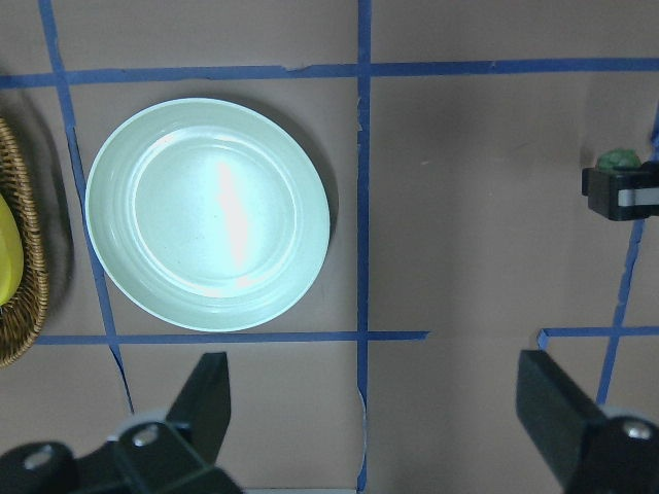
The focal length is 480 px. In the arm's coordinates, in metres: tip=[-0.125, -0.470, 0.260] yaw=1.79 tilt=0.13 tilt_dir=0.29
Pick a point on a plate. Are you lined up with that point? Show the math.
Plate: at (207, 213)
Where the gripper would land: (354, 190)
Offset right in the picture ≈ -0.124 m
Offset up in the picture ≈ -0.017 m
Picture right, in the arm's axes = (cos(yaw), sin(yaw)) = (cos(1.79), sin(1.79)) = (-0.217, 0.976)
Picture up, in the arm's axes = (-sin(yaw), cos(yaw)) = (-0.976, -0.217)
Move = offset right × picture right + offset up × picture up = -0.124 × (-0.217, 0.976) + (-0.017) × (-0.976, -0.217) = (0.043, -0.117) m
Goal = tip + move = (-0.125, -0.470) + (0.043, -0.117) = (-0.082, -0.587) m
Distance to move = √(0.043² + (-0.117)²) = 0.125 m
Lined up (within 0.02 m)? 0.125 ≥ 0.02, so no
